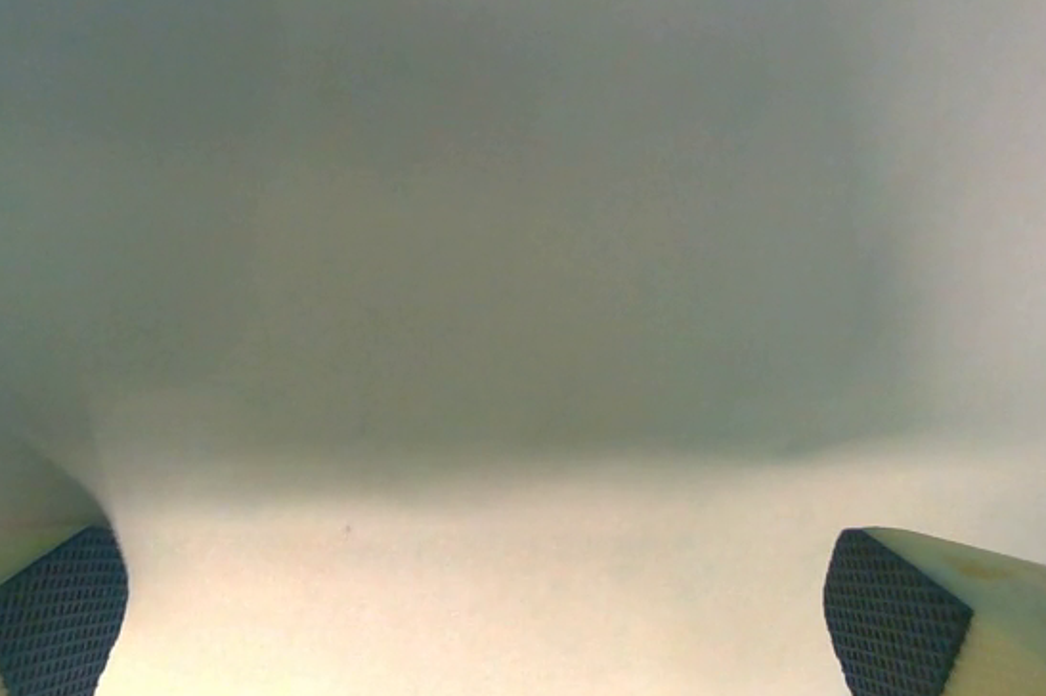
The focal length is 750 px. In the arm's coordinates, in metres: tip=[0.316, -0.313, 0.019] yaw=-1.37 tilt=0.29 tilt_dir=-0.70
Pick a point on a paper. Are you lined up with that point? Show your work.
Paper: at (459, 215)
Spot straight below the gripper: (454, 519)
Error right in the image ≈ 0.001 m
Error up in the image ≈ 0.043 m
Image right, in the arm's axes = (cos(yaw), sin(yaw)) = (cos(-1.37), sin(-1.37)) = (0.199, -0.980)
Image up, in the arm's axes = (-sin(yaw), cos(yaw)) = (0.980, 0.199)
Move = error right × image right + error up × image up = 0.001 × (0.199, -0.980) + 0.043 × (0.980, 0.199) = (0.042, 0.008) m
New position = tip + move = (0.316, -0.313) + (0.042, 0.008) = (0.358, -0.305) m
Distance to move = √(0.042² + 0.008²) = 0.043 m
Lined up (within 0.02 m)? 0.043 ≥ 0.02, so no
